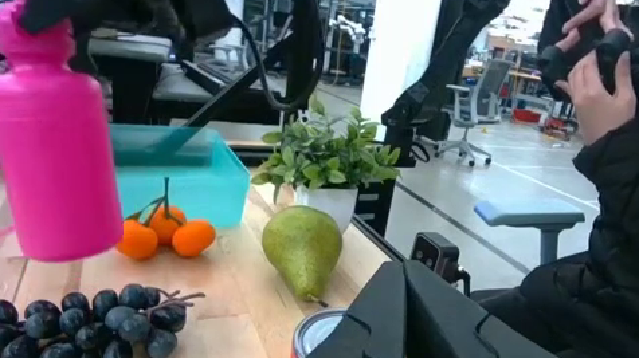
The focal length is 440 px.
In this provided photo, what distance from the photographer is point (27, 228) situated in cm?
34.1

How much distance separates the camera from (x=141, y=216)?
0.470 metres

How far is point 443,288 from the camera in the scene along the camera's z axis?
84 millimetres

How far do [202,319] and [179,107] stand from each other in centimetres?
74.7

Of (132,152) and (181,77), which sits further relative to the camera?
(181,77)

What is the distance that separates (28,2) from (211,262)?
0.863 ft

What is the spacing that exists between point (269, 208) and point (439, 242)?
0.852 ft

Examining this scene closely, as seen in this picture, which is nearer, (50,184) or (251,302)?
(50,184)

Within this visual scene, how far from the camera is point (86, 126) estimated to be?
335 millimetres

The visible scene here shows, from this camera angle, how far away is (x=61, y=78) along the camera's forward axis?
32.4 centimetres

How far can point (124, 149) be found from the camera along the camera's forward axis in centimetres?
68.7

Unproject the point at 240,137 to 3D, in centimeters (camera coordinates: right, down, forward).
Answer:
(-15.3, -8.1, 88.9)

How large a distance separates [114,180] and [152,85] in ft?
2.317

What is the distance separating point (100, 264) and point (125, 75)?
65.8cm

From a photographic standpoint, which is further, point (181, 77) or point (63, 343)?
point (181, 77)

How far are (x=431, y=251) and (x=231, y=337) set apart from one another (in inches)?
8.28

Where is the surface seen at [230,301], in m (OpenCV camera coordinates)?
(-0.080, 0.111, 0.396)

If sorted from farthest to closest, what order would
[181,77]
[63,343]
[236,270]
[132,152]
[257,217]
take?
[181,77] → [132,152] → [257,217] → [236,270] → [63,343]

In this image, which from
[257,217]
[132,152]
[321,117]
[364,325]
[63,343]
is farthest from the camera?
[132,152]

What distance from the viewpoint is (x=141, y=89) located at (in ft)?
3.292

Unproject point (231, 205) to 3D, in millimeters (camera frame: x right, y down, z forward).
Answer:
(-104, 33, 534)

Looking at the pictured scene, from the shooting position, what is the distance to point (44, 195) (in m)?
0.333

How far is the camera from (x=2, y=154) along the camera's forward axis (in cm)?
32.7
